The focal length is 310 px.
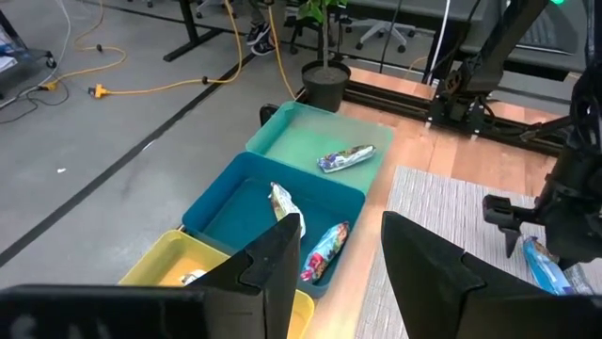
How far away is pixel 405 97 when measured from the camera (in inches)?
31.72

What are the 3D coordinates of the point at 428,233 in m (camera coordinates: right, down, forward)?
(0.035, 0.017, 0.086)

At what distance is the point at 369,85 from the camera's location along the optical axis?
845 mm

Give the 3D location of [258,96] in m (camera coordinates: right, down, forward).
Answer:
(-0.361, -0.600, 2.405)

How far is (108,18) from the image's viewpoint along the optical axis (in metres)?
3.508

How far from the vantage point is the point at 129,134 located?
6.850ft

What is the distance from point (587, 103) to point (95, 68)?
10.992 ft

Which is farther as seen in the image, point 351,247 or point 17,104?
point 17,104

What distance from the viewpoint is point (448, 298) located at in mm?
63

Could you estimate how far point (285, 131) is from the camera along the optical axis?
2.391 ft

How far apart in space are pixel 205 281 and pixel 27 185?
233.1cm

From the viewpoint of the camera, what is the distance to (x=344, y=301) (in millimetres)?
460

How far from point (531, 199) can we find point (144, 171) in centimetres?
188.6

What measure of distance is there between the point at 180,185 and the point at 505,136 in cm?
160.1

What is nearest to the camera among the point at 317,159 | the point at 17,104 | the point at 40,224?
the point at 317,159

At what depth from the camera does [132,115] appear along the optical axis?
223.5 centimetres

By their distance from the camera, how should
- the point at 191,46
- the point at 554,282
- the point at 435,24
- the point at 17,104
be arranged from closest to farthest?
the point at 554,282 → the point at 435,24 → the point at 17,104 → the point at 191,46

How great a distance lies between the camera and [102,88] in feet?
7.956

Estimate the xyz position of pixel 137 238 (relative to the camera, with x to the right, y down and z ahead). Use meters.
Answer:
(-0.833, 0.331, 1.516)

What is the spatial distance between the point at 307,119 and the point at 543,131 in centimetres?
51.3

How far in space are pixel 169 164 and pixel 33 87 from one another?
163.7 cm

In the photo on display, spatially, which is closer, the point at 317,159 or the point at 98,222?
the point at 317,159

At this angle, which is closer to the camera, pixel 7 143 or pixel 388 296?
pixel 388 296
